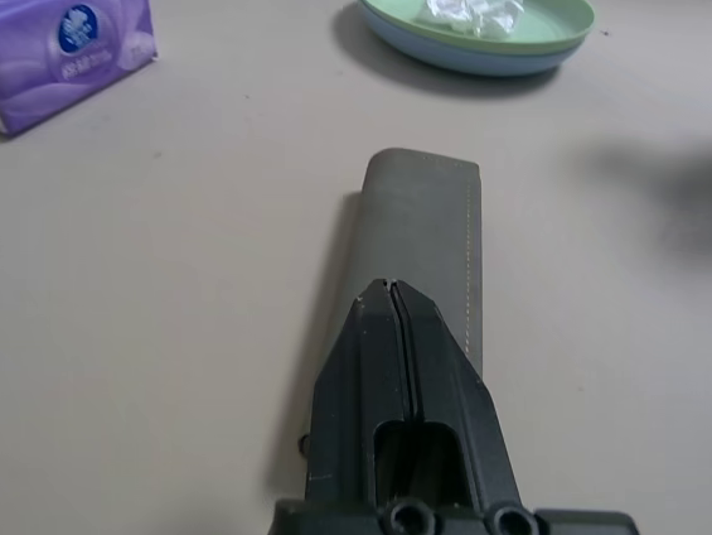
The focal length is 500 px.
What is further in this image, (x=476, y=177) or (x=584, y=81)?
(x=584, y=81)

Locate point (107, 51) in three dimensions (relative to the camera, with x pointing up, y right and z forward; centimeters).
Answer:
(13.0, -14.9, 29.3)

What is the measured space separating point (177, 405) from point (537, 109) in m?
0.317

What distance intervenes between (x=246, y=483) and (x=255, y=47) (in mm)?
317

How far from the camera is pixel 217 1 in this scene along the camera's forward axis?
0.413 metres

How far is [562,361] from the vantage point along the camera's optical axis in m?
0.218

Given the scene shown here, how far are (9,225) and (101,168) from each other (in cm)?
5.4

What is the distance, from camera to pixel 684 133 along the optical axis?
36.8 cm

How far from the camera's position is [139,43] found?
31.4 centimetres

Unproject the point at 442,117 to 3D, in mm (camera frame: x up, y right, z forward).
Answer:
(101, 59, 339)

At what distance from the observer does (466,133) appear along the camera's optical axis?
0.329 m

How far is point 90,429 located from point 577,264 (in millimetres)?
234

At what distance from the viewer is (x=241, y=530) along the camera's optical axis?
15.4 centimetres

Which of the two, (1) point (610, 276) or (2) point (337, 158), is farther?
(2) point (337, 158)

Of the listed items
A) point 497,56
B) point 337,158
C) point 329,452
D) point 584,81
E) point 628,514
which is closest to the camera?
point 329,452

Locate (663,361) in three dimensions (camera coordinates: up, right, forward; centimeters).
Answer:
(-4.2, 13.9, 22.5)

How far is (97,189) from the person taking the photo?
0.808 feet

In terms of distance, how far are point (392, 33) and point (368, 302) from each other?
31.4 cm

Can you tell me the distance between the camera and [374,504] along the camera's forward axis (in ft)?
0.223

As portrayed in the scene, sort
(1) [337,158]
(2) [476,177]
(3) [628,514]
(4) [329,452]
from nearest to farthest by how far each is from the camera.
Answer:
(4) [329,452] → (3) [628,514] → (2) [476,177] → (1) [337,158]

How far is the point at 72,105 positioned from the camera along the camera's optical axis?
0.290 metres

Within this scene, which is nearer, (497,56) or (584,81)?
(497,56)

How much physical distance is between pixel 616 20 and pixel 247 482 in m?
0.567
